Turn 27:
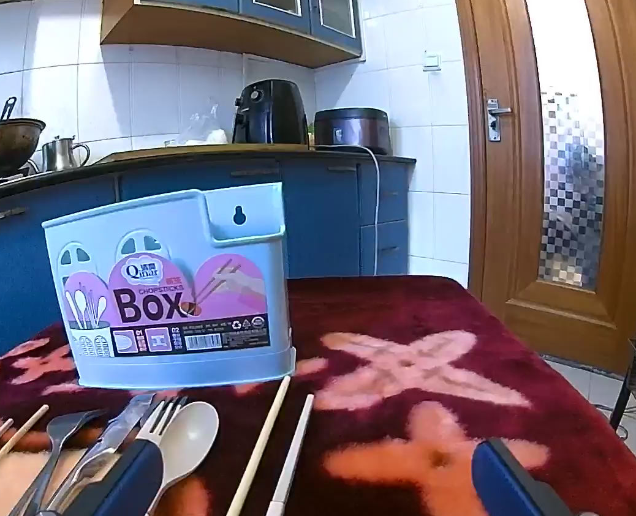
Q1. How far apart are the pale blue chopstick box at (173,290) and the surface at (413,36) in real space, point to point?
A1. roughly 167.8 centimetres

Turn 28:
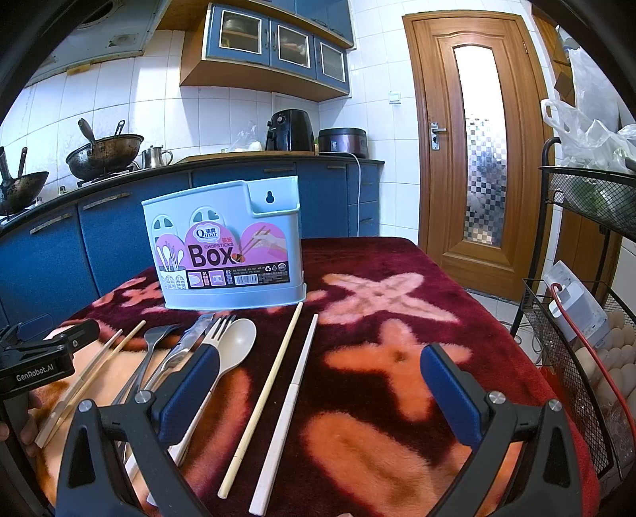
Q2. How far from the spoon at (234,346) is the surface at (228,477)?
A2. roughly 10.8 centimetres

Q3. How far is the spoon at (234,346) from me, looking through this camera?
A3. roughly 18.0 centimetres

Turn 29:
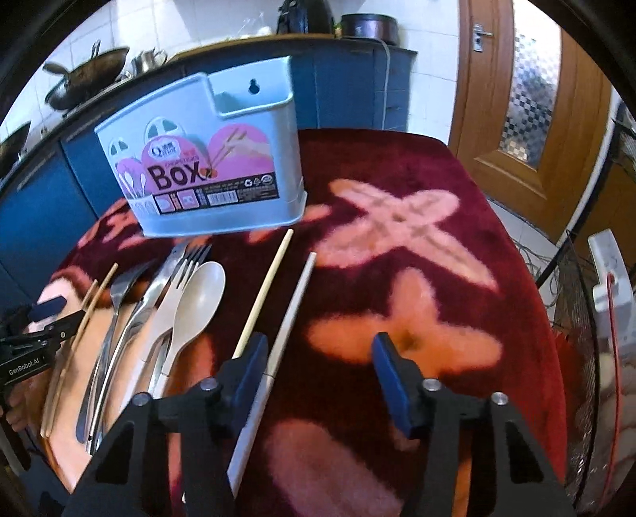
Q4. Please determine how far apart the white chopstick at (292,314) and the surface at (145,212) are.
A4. roughly 19.1 centimetres

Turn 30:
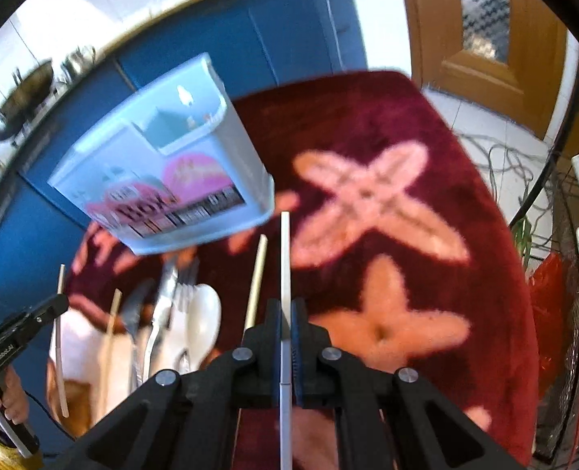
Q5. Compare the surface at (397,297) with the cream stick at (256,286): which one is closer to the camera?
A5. the surface at (397,297)

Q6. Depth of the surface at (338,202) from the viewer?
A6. roughly 20.4 centimetres

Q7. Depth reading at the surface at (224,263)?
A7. roughly 20.2 centimetres

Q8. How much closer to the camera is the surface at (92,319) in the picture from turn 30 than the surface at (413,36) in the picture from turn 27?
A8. 123.5 centimetres

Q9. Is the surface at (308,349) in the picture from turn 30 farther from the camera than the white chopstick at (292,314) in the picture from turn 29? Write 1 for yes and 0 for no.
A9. 0

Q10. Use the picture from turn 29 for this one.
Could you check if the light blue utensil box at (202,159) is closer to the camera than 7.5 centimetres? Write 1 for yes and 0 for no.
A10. 0

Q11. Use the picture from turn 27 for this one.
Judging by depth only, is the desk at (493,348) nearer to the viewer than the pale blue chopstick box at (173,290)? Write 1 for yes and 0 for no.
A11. 0

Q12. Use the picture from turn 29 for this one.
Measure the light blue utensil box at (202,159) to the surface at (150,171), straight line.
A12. roughly 5.5 centimetres

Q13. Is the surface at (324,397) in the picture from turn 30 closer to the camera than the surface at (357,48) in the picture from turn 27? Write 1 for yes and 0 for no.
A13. 1

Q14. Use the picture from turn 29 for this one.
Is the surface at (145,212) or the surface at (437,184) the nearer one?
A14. the surface at (145,212)

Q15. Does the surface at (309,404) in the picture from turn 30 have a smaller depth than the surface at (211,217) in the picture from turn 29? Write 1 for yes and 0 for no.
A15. 1

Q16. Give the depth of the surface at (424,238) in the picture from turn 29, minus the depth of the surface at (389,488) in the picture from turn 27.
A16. 4.1 centimetres

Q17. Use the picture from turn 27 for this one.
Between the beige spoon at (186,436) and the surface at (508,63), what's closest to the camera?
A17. the beige spoon at (186,436)

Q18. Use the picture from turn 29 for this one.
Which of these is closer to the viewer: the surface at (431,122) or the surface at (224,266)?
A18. the surface at (224,266)

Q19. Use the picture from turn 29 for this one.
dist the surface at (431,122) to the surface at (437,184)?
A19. roughly 132.3 centimetres

